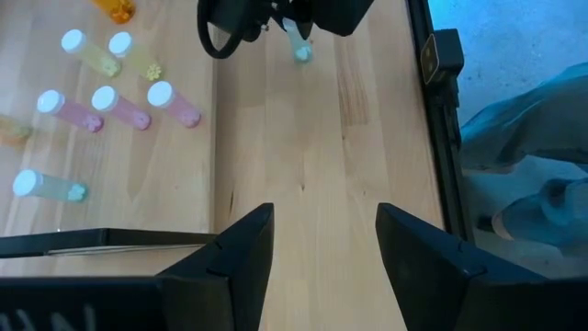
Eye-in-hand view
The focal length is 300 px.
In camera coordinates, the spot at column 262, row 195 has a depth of 353 mm.
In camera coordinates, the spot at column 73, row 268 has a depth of 368 mm.
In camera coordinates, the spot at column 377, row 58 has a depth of 376 mm.
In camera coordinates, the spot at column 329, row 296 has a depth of 309 mm.
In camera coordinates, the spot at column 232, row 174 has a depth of 367 mm.
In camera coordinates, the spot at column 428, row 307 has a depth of 71 mm.
